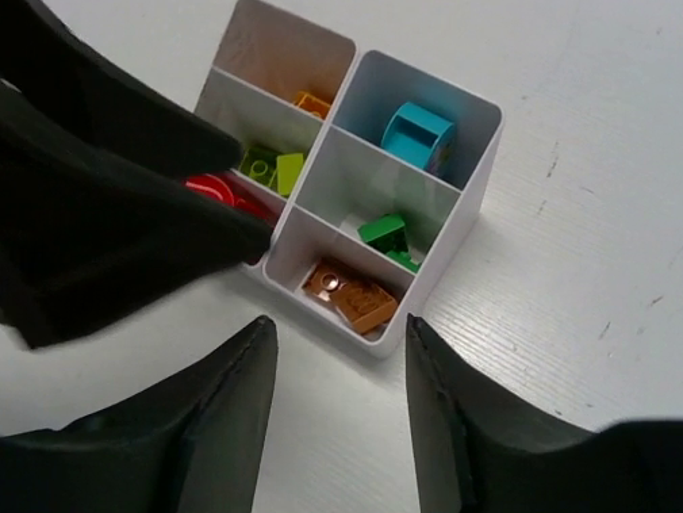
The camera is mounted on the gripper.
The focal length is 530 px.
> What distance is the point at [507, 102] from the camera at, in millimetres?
444 millimetres
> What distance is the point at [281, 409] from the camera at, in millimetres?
390 millimetres
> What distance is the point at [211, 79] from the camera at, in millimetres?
364 millimetres
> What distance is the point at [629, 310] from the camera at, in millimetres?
373 millimetres
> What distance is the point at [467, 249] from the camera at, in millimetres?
408 millimetres
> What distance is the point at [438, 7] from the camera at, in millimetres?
487 millimetres
